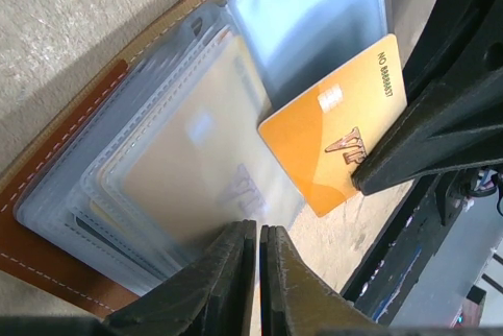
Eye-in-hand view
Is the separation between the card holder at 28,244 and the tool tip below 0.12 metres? Yes
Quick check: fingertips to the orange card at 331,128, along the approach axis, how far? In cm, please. About 3.4 centimetres
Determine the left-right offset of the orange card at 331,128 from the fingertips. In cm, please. Right: 2.7 centimetres
